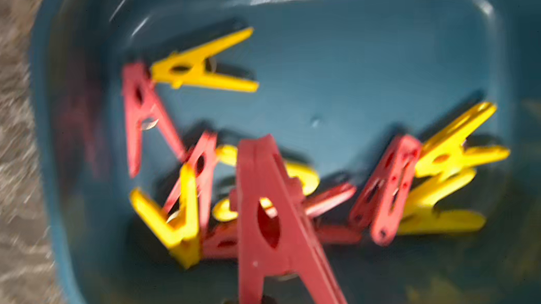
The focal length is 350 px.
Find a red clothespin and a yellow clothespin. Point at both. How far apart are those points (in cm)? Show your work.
Red clothespin: pixel (378, 209), depth: about 18.2 cm
Yellow clothespin: pixel (182, 69), depth: about 18.3 cm
Gap in the image plane: about 12.4 cm
Depth gap = 18.3 - 18.2 = 0.1 cm
Straight-line distance = sqrt(gap in the image plane^2 + depth gap^2) = sqrt(12.4^2 + 0.1^2) = 12.4 cm
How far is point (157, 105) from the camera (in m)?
0.179
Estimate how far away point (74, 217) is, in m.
0.139
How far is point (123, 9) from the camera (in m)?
0.170
